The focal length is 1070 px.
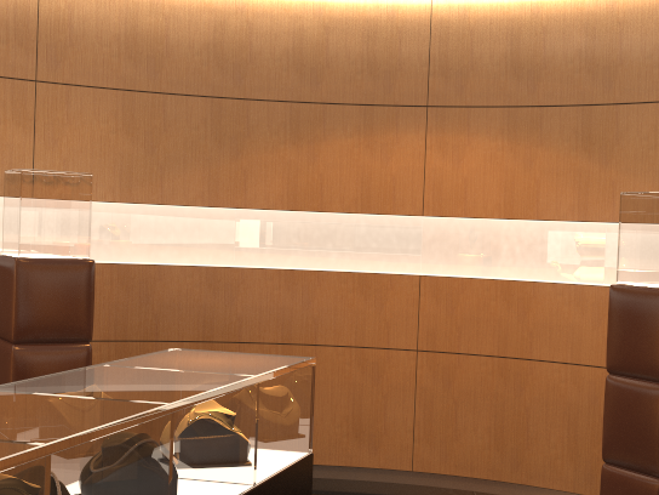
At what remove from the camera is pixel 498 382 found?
23.2ft

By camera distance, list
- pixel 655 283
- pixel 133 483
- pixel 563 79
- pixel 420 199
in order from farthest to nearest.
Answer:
1. pixel 420 199
2. pixel 563 79
3. pixel 655 283
4. pixel 133 483

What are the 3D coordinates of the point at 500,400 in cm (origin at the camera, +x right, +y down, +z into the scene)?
(114, 102, 707)

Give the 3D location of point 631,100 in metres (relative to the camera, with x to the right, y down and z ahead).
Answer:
(1.88, -0.92, 6.55)

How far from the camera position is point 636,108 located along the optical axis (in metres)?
6.53

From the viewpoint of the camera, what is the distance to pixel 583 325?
675cm

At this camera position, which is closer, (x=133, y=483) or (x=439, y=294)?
(x=133, y=483)

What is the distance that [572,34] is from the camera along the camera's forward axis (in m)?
6.83

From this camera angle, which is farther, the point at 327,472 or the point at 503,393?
the point at 327,472

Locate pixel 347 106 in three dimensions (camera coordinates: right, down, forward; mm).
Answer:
(125, -969, 7424)

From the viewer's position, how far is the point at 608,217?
6.65 m

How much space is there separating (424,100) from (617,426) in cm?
274

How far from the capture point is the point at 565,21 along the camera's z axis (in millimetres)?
6862

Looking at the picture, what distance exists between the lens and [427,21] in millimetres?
7295

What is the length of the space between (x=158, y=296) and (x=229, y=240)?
1.99ft

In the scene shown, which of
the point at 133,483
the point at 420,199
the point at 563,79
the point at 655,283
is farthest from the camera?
the point at 420,199

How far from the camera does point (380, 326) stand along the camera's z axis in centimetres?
739

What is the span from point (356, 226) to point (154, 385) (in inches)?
163

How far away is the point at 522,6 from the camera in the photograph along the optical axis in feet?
23.0

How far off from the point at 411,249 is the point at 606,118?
5.23ft

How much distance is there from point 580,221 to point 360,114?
1702mm

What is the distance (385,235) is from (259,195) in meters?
0.91

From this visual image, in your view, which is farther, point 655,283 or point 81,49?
point 81,49
